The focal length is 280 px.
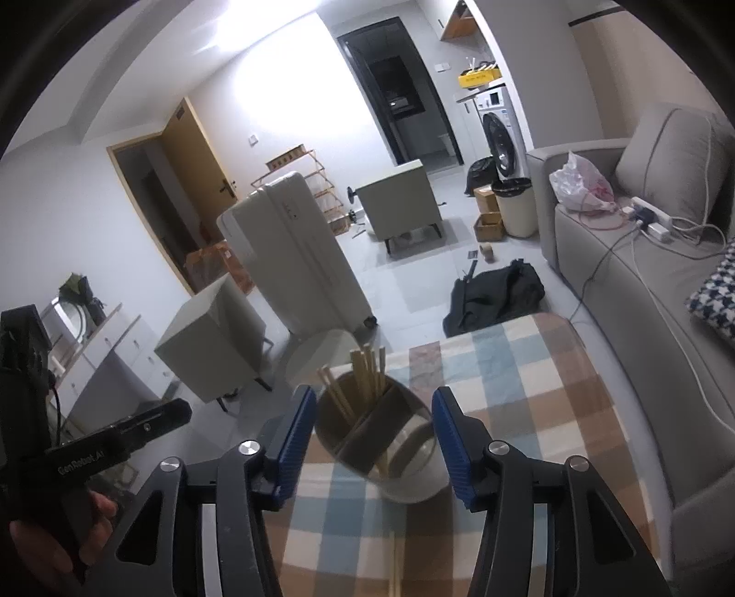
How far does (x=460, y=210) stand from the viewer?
1.966m

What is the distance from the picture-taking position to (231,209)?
0.790 m

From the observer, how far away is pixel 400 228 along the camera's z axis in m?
1.702

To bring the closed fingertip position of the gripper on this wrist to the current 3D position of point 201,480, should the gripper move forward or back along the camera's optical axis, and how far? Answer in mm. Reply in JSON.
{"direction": "back", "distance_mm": 63}

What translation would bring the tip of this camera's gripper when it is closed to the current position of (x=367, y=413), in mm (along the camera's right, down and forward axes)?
(-10, 69, 177)

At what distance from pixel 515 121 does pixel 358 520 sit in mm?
1830

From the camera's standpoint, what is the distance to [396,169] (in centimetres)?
162.2

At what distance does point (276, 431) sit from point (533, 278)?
3.456ft

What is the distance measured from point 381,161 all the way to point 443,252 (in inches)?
58.81

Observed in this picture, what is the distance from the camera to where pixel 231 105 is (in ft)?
6.600

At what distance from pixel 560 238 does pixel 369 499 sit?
3.309 ft

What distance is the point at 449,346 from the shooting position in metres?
0.532

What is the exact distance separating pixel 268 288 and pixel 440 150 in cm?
369.9

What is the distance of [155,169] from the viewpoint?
7.764 ft

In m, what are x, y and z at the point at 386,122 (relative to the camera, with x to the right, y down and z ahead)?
(0.115, -2.026, 2.404)

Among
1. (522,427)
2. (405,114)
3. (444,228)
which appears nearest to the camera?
(522,427)

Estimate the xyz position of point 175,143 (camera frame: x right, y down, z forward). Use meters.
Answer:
(-2.124, -1.869, 2.006)

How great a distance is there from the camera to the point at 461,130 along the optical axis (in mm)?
2610

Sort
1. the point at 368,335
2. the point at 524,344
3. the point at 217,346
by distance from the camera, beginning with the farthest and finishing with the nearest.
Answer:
the point at 368,335, the point at 217,346, the point at 524,344

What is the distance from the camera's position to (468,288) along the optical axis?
1.121 meters

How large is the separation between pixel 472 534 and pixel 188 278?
300.5 cm

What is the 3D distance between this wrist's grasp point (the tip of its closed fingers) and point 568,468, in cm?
8.9

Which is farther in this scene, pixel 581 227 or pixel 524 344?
pixel 581 227

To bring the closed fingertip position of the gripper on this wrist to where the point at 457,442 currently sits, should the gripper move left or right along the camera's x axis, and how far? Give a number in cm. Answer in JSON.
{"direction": "right", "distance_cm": 2.7}

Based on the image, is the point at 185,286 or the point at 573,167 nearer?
the point at 573,167

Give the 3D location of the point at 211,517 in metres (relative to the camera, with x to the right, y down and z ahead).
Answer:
(-0.611, 0.737, 0.729)

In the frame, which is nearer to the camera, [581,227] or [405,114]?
[581,227]
